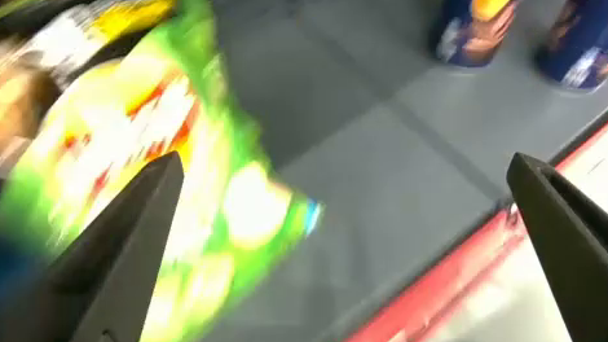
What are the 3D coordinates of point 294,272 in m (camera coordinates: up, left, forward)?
(-0.078, 0.008, 0.325)

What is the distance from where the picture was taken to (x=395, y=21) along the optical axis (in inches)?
18.68

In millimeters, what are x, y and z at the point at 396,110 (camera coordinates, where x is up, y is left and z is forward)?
(57, -88, 408)

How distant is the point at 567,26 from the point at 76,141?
40.2cm

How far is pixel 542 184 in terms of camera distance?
0.106 m

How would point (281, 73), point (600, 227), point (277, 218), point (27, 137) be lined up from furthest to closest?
point (281, 73) → point (277, 218) → point (27, 137) → point (600, 227)

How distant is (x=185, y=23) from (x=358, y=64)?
0.697ft

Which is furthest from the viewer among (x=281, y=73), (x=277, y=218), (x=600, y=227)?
(x=281, y=73)

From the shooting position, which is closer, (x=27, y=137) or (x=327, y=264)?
(x=27, y=137)

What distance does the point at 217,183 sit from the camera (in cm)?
26.5

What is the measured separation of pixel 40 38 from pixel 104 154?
0.228ft

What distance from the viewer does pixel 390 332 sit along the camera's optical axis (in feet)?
1.021

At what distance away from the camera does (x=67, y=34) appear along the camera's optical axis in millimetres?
240

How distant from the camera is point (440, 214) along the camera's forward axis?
0.345m

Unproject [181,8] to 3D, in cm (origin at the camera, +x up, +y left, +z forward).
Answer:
(10.4, 7.8, 27.9)

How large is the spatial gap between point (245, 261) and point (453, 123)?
0.232m

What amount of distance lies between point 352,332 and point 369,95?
225mm

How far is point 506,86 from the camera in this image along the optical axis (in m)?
0.414

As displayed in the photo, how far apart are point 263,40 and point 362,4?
125 mm

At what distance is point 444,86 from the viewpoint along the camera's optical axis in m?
0.420

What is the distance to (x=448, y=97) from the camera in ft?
1.350

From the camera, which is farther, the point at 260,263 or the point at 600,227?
the point at 260,263
